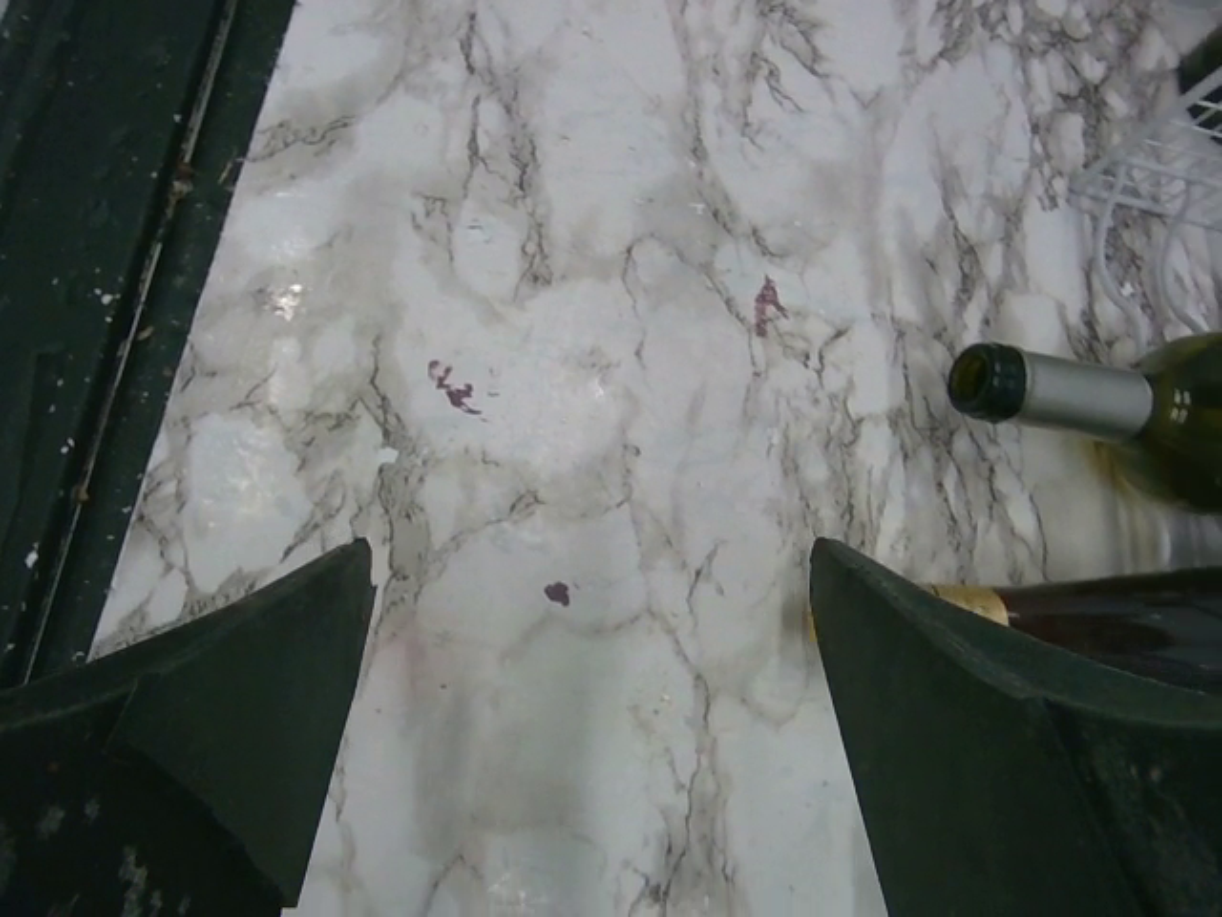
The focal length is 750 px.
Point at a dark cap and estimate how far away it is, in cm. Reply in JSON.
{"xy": [986, 383], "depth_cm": 26.7}
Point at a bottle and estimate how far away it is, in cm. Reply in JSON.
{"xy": [1156, 411], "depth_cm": 27.7}
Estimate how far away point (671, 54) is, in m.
0.332
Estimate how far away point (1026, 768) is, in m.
0.070
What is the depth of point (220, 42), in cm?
28.4
